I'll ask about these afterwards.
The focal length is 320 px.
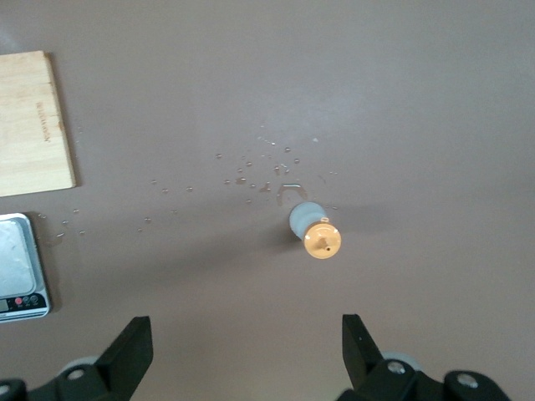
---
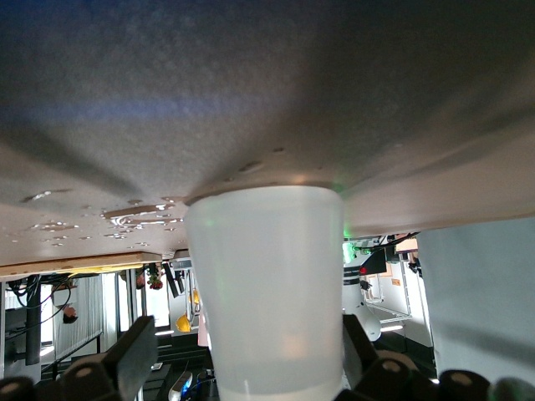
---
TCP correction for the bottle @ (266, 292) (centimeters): right: 1 and up: 3
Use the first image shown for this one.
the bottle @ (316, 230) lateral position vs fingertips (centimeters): right: 8
